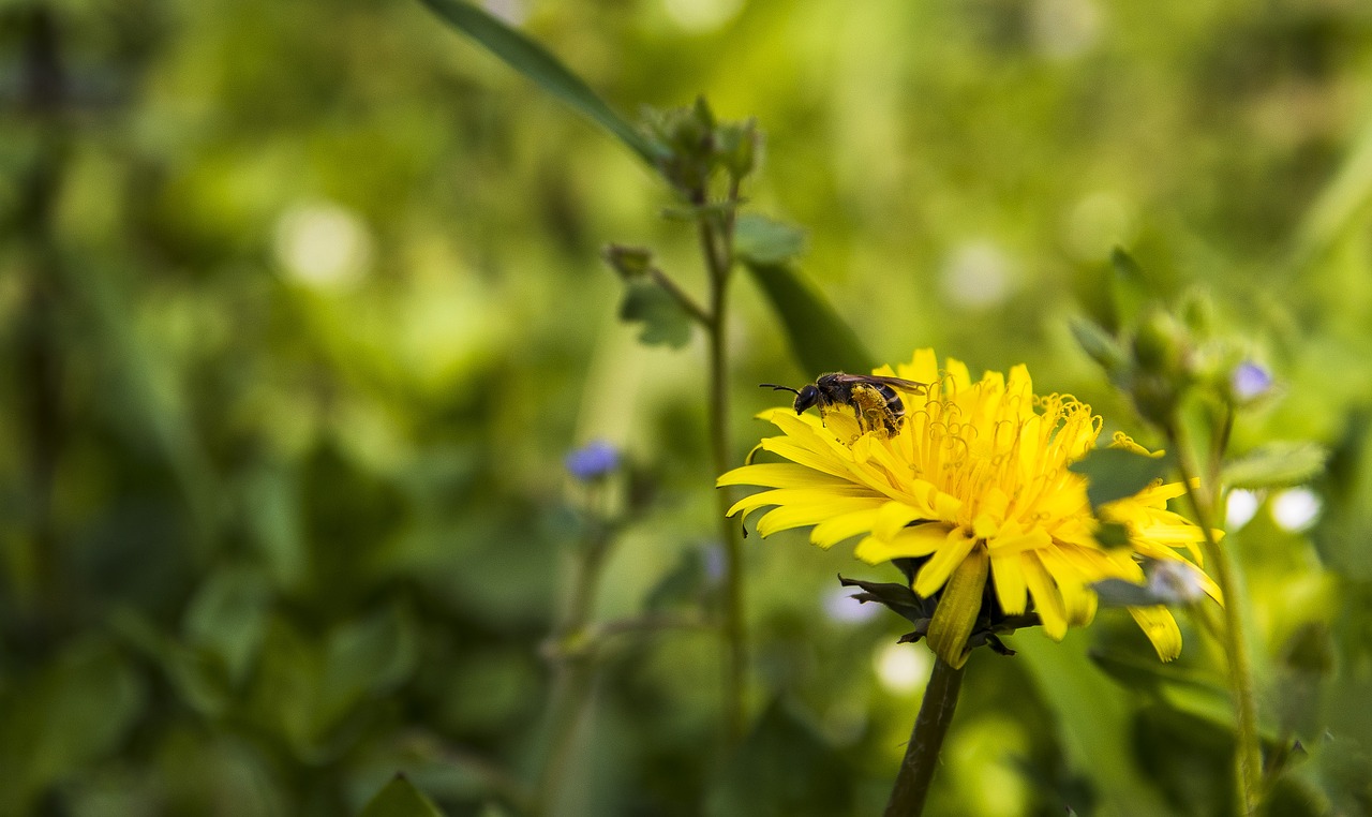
- Give an estimate of the distance between the spot at (744, 134) and the flower stalk @ (720, 464). A rough figure will do. Reply in plain English.
- 3 centimetres or so.
- How far does the camera sit from the green leaf @ (811, 323)? A rough figure will do. Reply in plain English.
- Looks like 14 centimetres.
- How far would I have to move to get from the bee @ (856, 397) to the spot at (271, 526) in a straight line? A rough figure will do. Reply in plain English.
- Somewhere around 8 centimetres.
- Please tell me the depth of the bee @ (856, 397) as seen from the camera. A rough figure will do. Reply in plain English.
- About 12 centimetres.
- Depth of the flower stalk @ (720, 464) from the viewer? A rough figure will do. Reply in plain English.
- I'd estimate 13 centimetres.
- How far is the green leaf @ (811, 323) to the spot at (313, 689)? A rough figure will do. Reply in plain English.
- That's roughly 5 centimetres.
